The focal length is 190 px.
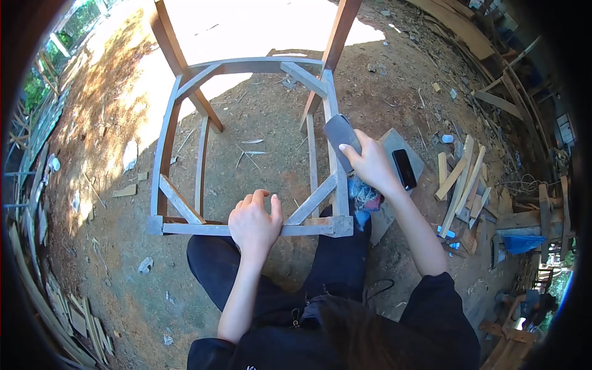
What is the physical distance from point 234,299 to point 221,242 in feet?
0.798

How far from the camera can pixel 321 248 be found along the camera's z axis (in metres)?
0.500

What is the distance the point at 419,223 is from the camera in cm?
25.2

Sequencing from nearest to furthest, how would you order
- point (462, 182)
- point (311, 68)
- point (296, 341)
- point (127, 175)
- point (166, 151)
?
point (296, 341) < point (166, 151) < point (311, 68) < point (127, 175) < point (462, 182)

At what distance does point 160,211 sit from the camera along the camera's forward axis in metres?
0.304

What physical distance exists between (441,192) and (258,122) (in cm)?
101.7

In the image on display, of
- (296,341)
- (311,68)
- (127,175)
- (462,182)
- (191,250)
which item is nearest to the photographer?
(296,341)

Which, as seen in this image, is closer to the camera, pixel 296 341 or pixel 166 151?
pixel 296 341

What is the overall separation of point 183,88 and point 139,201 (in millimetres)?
656

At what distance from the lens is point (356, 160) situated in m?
0.286

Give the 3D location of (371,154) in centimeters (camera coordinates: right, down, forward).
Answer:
(12.1, -5.4, 27.5)

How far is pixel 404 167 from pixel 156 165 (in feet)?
2.785

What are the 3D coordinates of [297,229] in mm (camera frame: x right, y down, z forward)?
(5, 70, 322)

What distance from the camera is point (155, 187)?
0.979 ft

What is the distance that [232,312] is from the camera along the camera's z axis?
26.5 cm

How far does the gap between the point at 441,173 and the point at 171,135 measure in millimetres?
1254

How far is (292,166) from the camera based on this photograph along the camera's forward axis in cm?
78.3

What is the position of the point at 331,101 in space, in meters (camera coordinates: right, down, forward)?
(0.082, -0.191, 0.374)

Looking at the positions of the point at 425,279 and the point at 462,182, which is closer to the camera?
the point at 425,279

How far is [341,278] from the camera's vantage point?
1.452ft

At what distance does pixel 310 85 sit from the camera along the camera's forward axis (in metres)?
0.392

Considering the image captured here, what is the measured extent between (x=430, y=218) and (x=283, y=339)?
0.967 metres

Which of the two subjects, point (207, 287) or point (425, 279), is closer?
point (425, 279)
